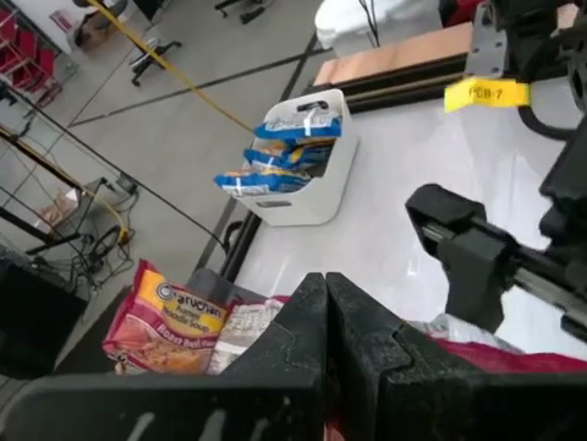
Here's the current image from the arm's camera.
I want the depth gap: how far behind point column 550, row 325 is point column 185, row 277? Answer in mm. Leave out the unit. 1685
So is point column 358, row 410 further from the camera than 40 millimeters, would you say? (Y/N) Y.
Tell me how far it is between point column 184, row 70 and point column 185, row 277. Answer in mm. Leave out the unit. 2574
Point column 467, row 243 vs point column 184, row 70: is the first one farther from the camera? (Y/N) N.
